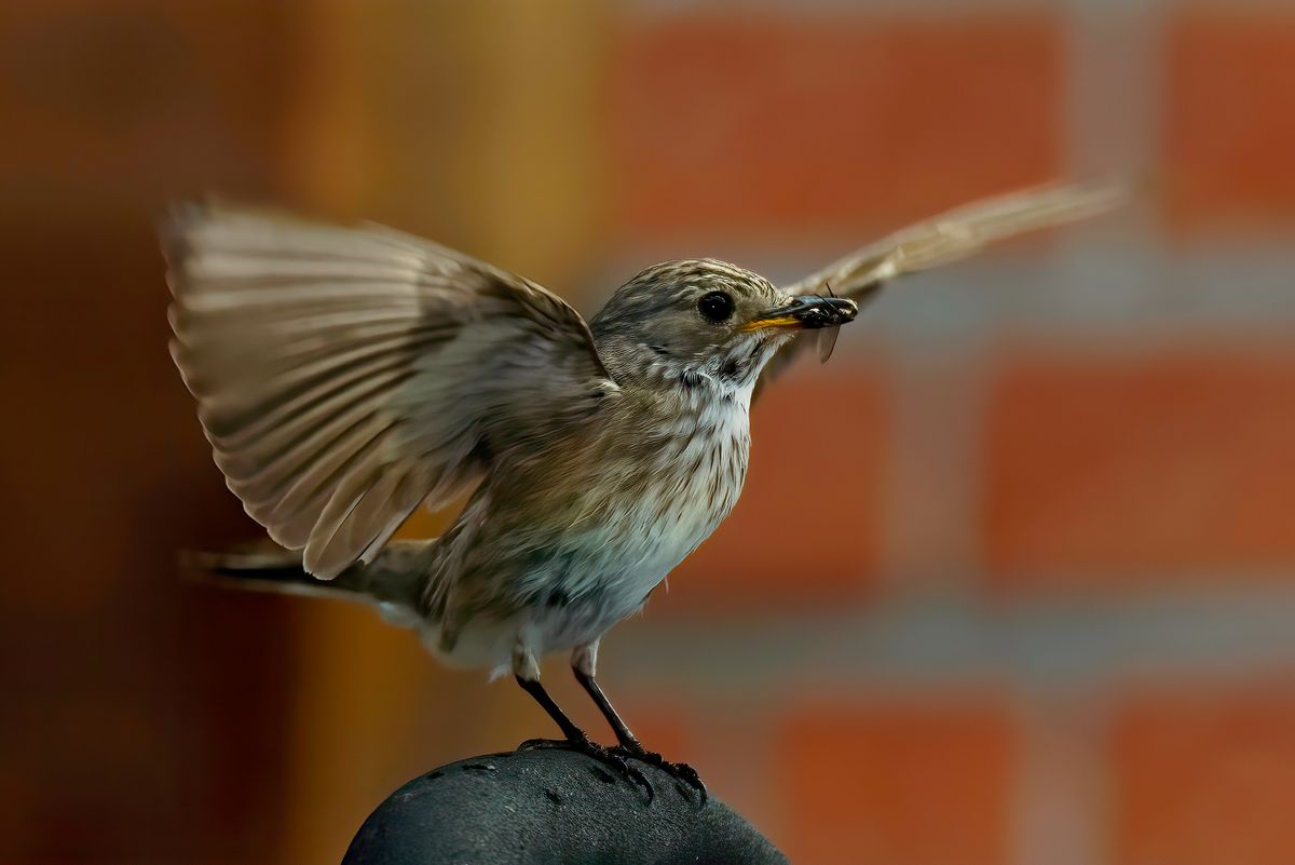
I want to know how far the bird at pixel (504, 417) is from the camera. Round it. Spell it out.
Forty-seven centimetres

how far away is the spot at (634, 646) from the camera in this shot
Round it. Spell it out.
Sixty-seven centimetres

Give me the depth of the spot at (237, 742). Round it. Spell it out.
Sixty-six centimetres

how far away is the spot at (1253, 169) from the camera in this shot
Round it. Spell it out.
Sixty-seven centimetres

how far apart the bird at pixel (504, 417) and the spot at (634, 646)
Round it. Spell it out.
Twenty-one centimetres

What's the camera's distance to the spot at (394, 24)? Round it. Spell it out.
Sixty-six centimetres

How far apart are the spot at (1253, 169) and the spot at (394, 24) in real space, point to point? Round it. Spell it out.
Twenty-two centimetres

